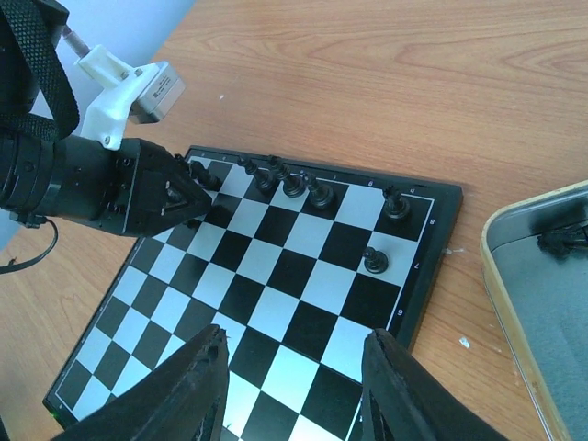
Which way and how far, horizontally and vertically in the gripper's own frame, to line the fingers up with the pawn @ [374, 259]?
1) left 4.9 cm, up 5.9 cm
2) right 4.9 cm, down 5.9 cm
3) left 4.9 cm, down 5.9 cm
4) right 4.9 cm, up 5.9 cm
2) right 4.9 cm, down 5.9 cm
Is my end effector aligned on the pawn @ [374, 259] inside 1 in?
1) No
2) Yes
1) No
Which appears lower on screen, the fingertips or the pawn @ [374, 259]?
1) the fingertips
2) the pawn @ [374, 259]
1) the fingertips
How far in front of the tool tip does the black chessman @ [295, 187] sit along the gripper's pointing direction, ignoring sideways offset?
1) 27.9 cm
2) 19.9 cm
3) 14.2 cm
2) 19.9 cm
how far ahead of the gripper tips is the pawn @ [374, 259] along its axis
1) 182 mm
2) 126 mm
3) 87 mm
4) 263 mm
2) 126 mm
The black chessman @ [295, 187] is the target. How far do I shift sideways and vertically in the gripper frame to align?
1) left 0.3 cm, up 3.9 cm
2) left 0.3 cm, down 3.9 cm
2) left 0.3 cm, down 3.9 cm
